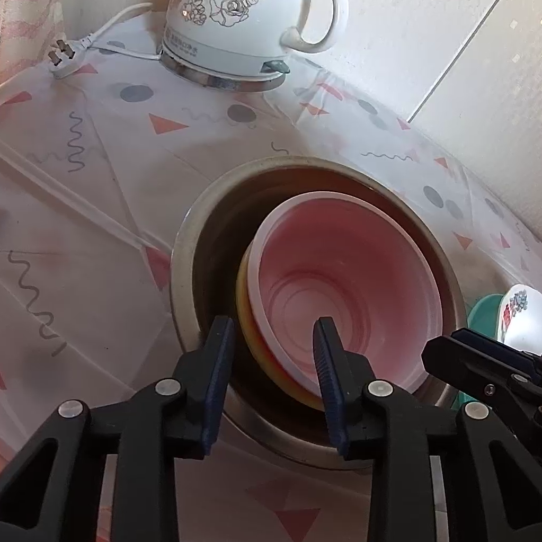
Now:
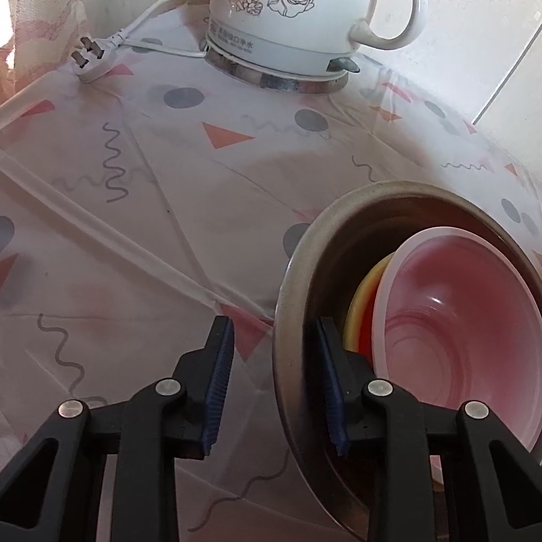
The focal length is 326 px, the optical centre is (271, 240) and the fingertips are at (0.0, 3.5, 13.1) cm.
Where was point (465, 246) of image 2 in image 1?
[350, 209]
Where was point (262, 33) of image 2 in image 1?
[205, 40]
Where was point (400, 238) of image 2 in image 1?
[280, 200]
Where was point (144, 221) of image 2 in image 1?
[95, 186]
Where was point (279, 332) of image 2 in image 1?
[174, 264]
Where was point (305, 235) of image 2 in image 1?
[201, 196]
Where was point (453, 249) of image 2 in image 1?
[339, 212]
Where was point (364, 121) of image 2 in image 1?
[290, 115]
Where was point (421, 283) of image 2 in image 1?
[315, 243]
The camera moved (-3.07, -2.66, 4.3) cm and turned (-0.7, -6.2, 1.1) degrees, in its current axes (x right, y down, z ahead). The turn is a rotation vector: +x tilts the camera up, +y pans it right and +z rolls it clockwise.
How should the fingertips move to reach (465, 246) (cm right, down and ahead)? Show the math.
In image 1: (350, 209)
Lens distortion: too large to triangulate
Depth ≈ 13.8 cm
Right of the camera ≈ 9.4 cm
Down from the camera ≈ 0.3 cm
Offset = (right, down, depth) - fingertips = (9.4, 0.3, 13.8) - (0.0, 3.5, 13.1) = (9.4, -3.2, 0.7) cm
Would the fingertips close on that exact spot? no
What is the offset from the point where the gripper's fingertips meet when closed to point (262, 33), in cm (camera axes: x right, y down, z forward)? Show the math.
In image 1: (205, 40)
Lens distortion: too large to triangulate
Depth ≈ 22.1 cm
Right of the camera ≈ -0.7 cm
Down from the camera ≈ -16.4 cm
Offset = (right, down, depth) - fingertips = (-0.7, -16.4, 22.1) - (0.0, 3.5, 13.1) = (-0.7, -19.9, 9.0) cm
Would the fingertips close on that exact spot? no
